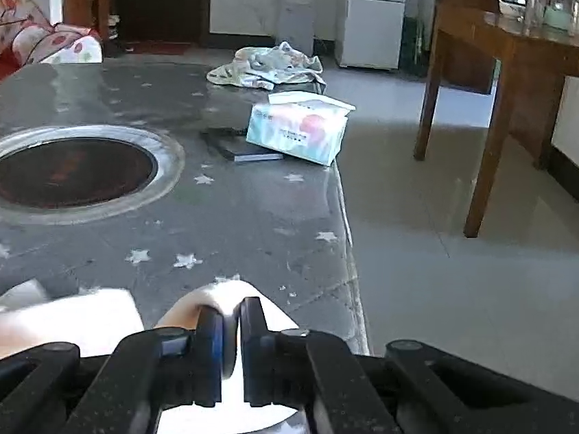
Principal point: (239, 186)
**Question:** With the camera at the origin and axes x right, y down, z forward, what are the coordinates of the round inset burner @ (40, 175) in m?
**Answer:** [-0.244, -0.011, 0.632]

